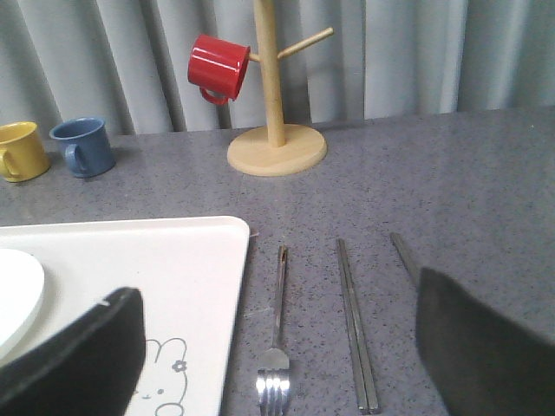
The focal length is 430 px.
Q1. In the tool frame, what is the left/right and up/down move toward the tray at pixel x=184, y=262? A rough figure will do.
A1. Left: 10 cm / down: 15 cm

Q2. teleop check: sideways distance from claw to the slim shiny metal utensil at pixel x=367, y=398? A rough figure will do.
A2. Right: 6 cm

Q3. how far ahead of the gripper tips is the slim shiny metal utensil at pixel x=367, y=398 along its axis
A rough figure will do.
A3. 14 cm

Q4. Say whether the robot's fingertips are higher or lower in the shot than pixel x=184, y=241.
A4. Lower

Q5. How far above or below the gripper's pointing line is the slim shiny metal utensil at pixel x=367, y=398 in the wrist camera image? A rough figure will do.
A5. Down: 17 cm

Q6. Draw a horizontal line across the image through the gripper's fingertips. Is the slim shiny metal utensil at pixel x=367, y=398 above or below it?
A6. Below

